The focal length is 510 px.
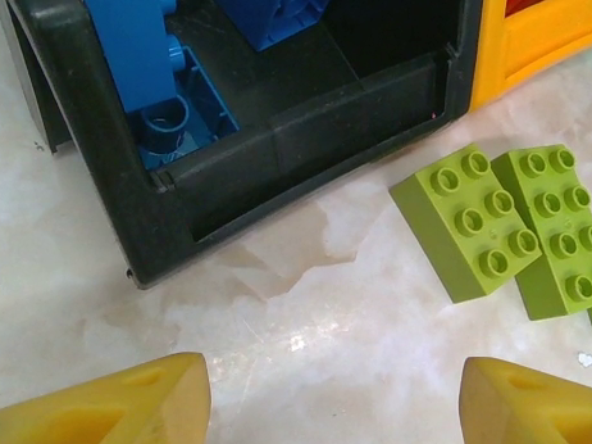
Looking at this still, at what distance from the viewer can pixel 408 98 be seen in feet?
0.495

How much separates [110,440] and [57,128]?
3.86 inches

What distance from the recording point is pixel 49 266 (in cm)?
14.5

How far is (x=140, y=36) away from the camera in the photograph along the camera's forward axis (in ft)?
0.373

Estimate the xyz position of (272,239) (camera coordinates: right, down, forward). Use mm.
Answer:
(-8, 5, 167)

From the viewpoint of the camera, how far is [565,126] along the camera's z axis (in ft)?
0.750

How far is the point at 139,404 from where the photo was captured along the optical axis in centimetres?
7.4

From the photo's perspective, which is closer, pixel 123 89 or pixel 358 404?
pixel 123 89

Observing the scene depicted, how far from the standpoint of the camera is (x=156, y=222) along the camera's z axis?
0.115 m

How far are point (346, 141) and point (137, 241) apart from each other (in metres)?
0.064

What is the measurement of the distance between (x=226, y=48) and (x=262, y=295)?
0.088 meters

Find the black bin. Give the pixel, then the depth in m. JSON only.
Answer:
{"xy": [315, 154], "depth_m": 0.141}

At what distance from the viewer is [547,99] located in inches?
9.06

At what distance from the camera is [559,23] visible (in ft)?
0.603

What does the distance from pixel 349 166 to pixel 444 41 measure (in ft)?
0.165

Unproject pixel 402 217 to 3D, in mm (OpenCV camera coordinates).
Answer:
(40, -2, 185)

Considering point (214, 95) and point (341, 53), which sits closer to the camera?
point (214, 95)

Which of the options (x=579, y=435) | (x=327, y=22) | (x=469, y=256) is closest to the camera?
(x=579, y=435)
